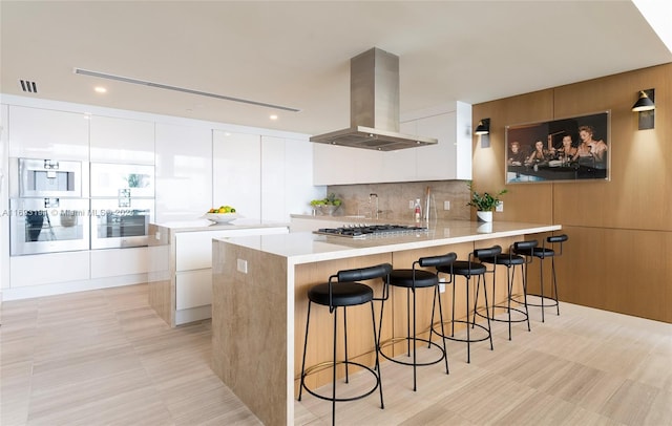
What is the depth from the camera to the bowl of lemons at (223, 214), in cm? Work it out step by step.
Edge pixels: (206, 218), (236, 211)
Real span across the view ≈ 30.8 cm
Span in pixels = √((236 − 206)² + (218 − 211)²) = 31 px
Focal length ≈ 370 px
Depth = focal length × real span / span in pixels = 370 × 30.8 / 31 = 367.6 cm
